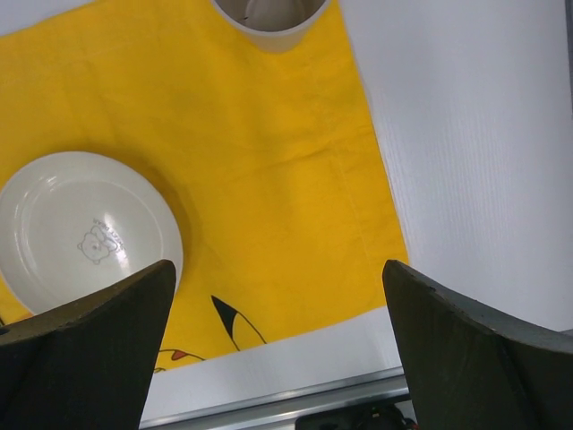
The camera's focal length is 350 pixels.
**Estimate the real-world distance between the white cup near x=269, y=18 and the surface at x=320, y=374. [cm] Round it.**
about 39 cm

**If I'm looking through this camera, how far away is the surface at x=568, y=183 (cm)? Round it.**
about 36 cm

**closer one? the surface at x=70, y=346 / the white cup near x=269, y=18**
the surface at x=70, y=346

**Say whether the surface at x=81, y=207 is located less than 16 cm from the camera that shot this. Return a boolean.**
false

